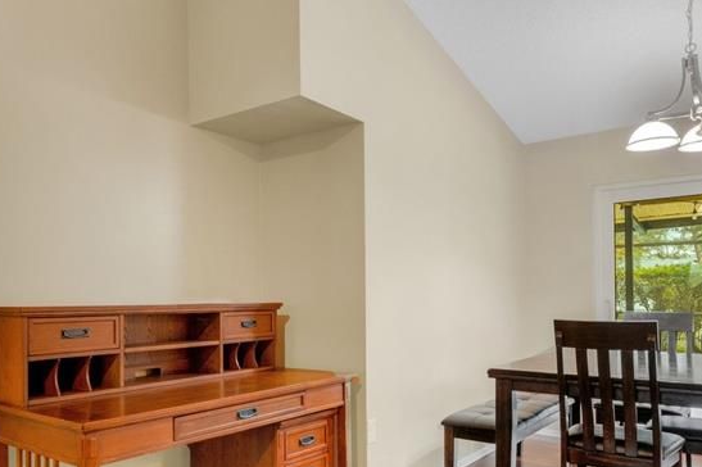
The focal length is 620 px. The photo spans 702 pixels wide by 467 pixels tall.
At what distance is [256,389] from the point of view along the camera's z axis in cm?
270

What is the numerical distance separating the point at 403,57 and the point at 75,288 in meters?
2.35

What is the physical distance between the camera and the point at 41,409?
2.14 meters

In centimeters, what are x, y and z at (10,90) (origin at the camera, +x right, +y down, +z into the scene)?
(-145, -61, 252)

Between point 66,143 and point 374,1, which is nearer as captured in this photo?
point 66,143

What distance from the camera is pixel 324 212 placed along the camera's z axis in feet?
11.5

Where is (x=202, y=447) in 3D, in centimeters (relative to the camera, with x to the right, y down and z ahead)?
(-77, 110, 301)

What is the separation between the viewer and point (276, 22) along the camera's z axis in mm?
3112

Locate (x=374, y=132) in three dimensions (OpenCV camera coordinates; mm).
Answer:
(107, -543, 3534)

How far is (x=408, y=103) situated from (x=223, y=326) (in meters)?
1.79

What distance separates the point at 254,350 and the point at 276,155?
3.89ft

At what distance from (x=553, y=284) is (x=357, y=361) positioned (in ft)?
8.52

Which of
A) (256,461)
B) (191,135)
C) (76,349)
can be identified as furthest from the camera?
(191,135)

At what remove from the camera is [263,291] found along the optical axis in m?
3.69

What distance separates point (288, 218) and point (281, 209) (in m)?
0.08

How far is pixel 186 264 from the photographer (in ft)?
10.8

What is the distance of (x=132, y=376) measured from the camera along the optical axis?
2.78m

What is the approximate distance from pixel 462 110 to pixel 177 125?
6.99 feet

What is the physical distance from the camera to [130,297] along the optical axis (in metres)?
2.95

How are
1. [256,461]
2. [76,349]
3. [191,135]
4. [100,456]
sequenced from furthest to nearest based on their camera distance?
[191,135], [256,461], [76,349], [100,456]

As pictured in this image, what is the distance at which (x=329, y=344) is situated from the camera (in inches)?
135

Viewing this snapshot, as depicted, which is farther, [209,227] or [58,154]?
[209,227]
